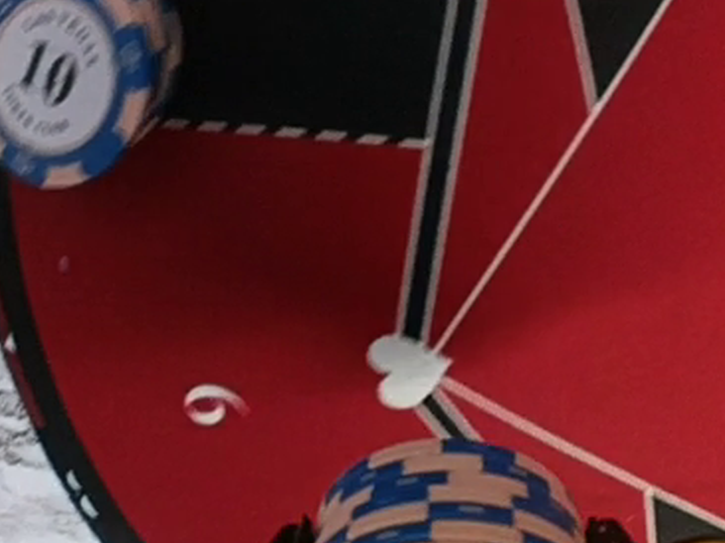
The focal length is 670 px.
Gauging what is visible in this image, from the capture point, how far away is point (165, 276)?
134mm

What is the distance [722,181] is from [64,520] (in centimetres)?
18.1

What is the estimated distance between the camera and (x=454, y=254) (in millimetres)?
125

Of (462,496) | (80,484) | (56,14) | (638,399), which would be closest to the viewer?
(462,496)

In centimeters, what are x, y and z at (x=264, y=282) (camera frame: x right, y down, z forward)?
(-1.9, 0.2, 13.1)

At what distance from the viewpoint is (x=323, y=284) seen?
5.11 inches

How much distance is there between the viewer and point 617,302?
4.87 inches

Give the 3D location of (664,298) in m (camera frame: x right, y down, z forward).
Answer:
(0.059, 0.006, 0.122)

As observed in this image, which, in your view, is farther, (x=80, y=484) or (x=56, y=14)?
(x=80, y=484)

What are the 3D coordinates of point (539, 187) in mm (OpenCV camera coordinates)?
(32, -15, 118)

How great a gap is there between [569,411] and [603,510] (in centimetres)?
3.0

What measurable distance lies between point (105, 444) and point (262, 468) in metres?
0.04

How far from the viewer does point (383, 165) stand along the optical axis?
0.396 ft

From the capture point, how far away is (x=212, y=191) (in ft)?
0.41

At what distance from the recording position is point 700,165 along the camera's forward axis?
0.371ft

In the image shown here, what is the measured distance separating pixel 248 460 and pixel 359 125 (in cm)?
7.8

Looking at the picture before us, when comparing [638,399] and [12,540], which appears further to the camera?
[12,540]

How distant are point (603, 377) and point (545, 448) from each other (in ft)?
0.07

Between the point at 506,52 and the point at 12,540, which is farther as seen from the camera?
the point at 12,540

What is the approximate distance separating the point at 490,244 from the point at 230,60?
5.9 cm

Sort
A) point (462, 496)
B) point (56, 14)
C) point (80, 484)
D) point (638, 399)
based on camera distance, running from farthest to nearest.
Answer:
point (80, 484) → point (638, 399) → point (56, 14) → point (462, 496)

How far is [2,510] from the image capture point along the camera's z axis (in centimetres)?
16.9

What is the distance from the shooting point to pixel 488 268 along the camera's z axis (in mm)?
125
